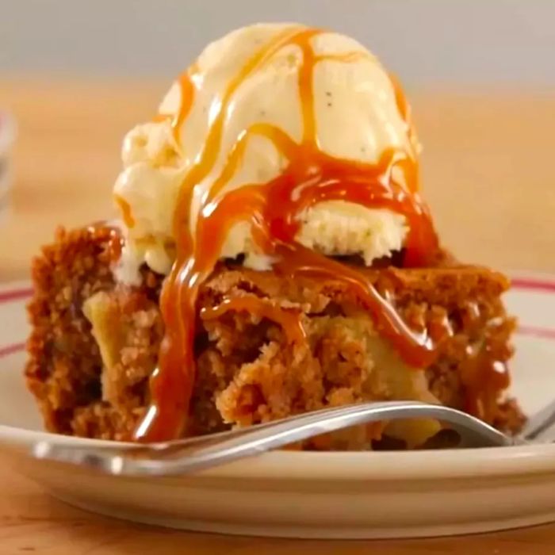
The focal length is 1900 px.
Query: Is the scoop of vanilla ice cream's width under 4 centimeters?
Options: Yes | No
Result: No
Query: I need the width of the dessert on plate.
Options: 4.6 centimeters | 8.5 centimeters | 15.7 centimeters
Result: 8.5 centimeters
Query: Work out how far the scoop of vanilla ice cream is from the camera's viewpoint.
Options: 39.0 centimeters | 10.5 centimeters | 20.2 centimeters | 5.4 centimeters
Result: 39.0 centimeters
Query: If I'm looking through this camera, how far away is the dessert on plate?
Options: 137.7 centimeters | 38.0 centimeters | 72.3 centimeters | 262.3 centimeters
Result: 38.0 centimeters
